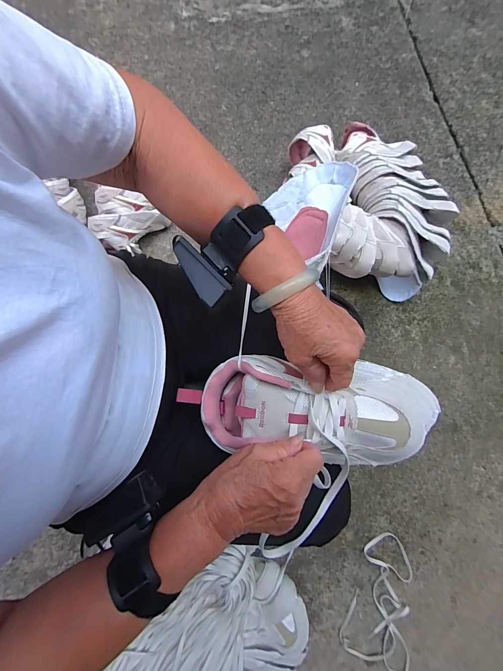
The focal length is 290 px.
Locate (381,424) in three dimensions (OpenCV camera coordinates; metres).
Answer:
(0.134, 0.094, 0.306)

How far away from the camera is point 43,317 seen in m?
0.185

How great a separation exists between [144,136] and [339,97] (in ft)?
3.598

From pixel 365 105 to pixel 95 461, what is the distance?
1284 mm

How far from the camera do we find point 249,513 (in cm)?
23.4

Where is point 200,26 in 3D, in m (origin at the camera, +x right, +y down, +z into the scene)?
(-0.188, -1.125, 1.082)

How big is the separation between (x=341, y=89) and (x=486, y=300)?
849 mm

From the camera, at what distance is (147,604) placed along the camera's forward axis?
8.31 inches

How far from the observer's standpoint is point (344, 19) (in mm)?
1106

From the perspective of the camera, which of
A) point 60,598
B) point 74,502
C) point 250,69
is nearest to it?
point 60,598

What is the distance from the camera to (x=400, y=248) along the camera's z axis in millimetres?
715

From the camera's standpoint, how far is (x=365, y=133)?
82.8 cm

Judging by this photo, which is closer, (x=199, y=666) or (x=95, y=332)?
(x=95, y=332)

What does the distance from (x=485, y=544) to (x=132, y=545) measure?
90.7cm

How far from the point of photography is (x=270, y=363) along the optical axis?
340 mm

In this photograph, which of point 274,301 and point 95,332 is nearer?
point 95,332

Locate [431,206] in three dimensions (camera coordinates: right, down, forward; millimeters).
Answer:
(453, -324, 758)

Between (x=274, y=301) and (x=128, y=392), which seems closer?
(x=274, y=301)

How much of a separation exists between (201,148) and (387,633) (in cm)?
101.5

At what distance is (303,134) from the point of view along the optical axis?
81.5cm

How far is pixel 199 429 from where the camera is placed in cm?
38.7

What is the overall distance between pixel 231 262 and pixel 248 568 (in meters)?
0.581

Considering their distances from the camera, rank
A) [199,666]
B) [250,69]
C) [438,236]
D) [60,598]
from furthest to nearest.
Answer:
[250,69], [438,236], [199,666], [60,598]
